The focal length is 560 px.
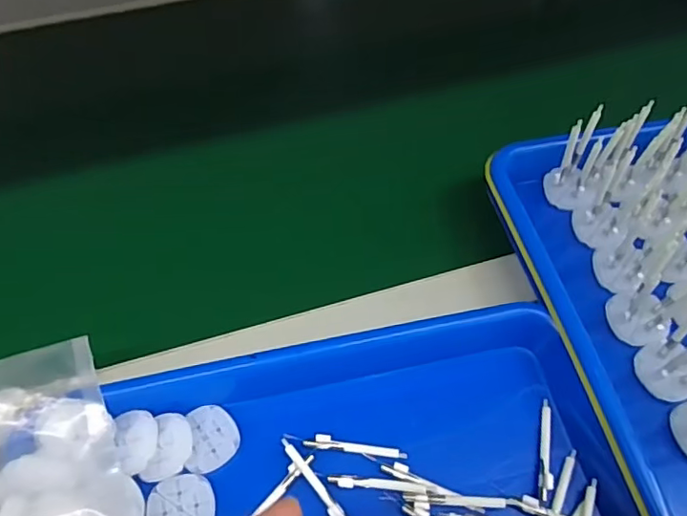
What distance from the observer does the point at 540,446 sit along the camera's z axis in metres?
0.314

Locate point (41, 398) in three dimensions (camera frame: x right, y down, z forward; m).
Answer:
(-0.161, 0.076, 0.295)

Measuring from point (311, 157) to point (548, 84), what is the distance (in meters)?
0.319

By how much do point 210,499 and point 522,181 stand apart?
0.308m

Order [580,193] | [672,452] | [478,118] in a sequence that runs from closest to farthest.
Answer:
[672,452] → [580,193] → [478,118]

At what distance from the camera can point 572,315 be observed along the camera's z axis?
33.0 cm

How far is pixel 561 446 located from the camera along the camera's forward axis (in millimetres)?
317

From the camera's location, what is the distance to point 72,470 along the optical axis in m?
0.285

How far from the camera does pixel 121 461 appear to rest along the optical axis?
299 mm

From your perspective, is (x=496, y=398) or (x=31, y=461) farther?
(x=496, y=398)

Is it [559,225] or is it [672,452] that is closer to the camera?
[672,452]

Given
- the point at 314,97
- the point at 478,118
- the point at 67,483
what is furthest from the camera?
the point at 314,97

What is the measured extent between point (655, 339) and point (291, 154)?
55.4 centimetres

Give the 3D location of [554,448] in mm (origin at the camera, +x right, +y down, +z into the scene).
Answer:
(121, 110, 315)

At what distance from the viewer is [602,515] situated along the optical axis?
0.296 metres

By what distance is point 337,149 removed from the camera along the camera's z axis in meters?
0.767

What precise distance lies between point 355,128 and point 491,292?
421 millimetres

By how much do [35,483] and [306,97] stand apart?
23.41 inches

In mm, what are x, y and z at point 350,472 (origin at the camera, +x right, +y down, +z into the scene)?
(4, 121, 308)

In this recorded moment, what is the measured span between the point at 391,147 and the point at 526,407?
46.9 centimetres

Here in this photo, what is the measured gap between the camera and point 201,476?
30.9 centimetres

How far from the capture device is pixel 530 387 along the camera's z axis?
1.111ft
